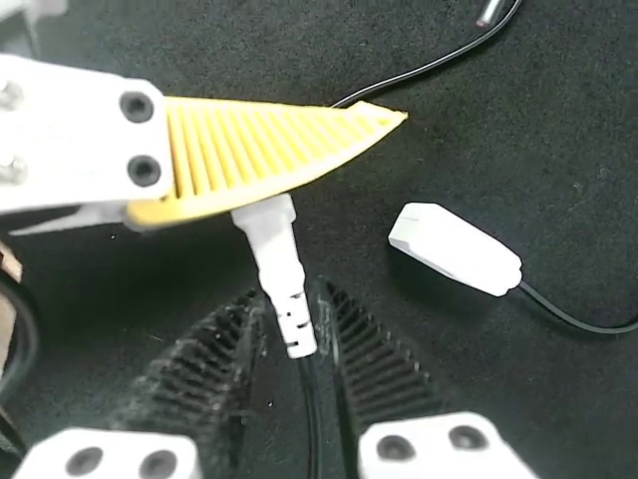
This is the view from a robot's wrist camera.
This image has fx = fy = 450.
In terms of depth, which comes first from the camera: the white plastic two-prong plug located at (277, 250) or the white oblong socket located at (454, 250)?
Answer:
That's the white plastic two-prong plug.
